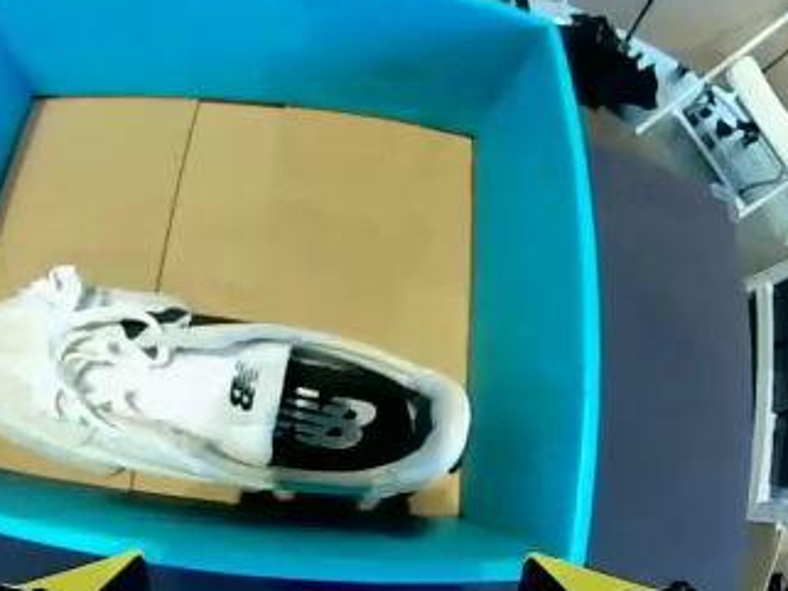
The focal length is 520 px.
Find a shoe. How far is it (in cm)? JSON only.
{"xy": [101, 378], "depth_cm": 22.4}
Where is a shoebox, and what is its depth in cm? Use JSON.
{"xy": [288, 55], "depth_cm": 29.1}
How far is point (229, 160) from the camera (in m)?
0.337
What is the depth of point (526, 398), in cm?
25.7
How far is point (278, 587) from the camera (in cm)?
30.6
